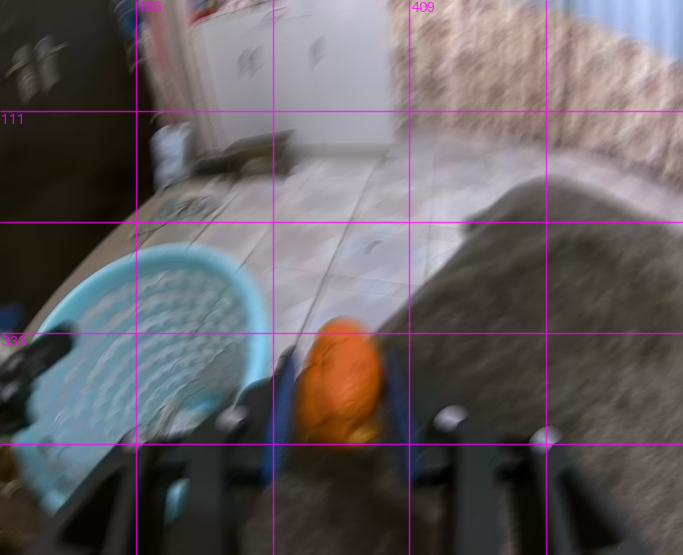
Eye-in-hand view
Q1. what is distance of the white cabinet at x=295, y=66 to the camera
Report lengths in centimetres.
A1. 129.5

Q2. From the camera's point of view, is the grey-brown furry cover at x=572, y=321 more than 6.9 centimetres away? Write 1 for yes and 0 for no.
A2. 1

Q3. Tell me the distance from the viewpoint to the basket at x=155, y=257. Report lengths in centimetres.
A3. 27.2

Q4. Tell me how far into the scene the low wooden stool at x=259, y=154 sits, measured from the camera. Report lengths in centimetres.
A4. 152.5

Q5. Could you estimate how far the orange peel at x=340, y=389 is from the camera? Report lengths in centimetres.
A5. 9.8

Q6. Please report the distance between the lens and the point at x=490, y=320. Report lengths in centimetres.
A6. 17.7

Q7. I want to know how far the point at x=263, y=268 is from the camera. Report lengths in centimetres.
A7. 103.4

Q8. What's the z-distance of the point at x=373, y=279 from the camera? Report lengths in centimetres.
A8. 95.0

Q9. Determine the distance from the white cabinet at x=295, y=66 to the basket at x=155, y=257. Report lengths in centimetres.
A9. 142.5

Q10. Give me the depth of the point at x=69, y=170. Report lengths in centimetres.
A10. 105.8

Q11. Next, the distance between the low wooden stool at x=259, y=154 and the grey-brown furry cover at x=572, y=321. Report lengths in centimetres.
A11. 161.3

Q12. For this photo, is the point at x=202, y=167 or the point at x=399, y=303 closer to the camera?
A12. point at x=399, y=303

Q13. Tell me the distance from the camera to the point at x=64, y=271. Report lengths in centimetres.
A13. 112.6

